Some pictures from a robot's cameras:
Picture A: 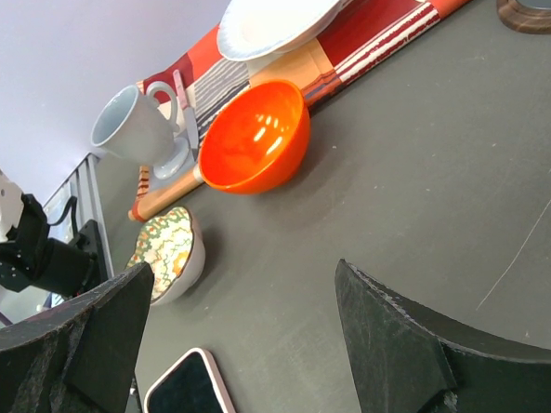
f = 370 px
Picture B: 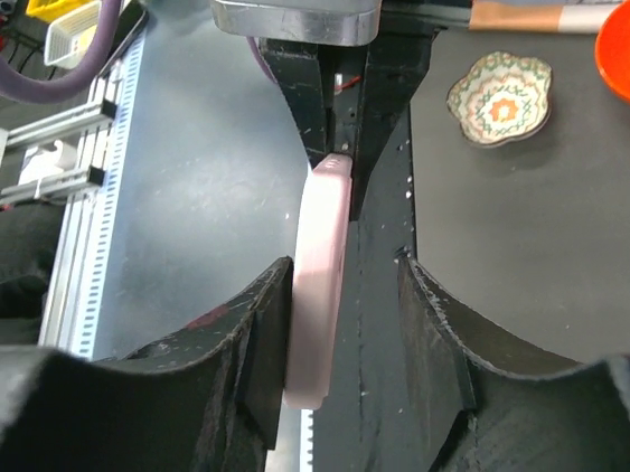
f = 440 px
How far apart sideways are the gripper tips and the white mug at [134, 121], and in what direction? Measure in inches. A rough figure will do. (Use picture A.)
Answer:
left: 5 in
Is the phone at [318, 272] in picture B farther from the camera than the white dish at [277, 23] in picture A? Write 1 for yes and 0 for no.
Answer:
0
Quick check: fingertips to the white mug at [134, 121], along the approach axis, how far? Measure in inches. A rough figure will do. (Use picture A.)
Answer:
10 in
